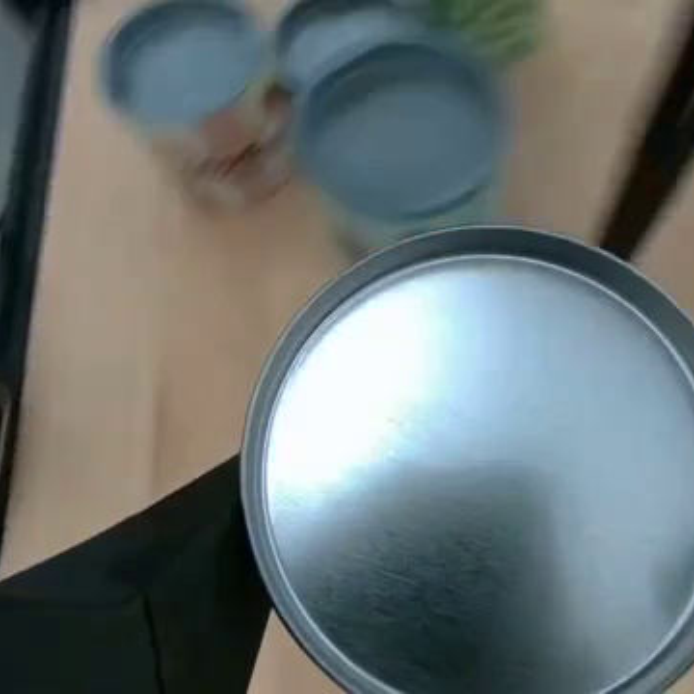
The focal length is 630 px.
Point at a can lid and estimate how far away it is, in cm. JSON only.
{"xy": [184, 49], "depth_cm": 24.1}
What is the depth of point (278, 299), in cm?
26.0
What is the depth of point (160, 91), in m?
0.23
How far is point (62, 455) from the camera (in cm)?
24.5
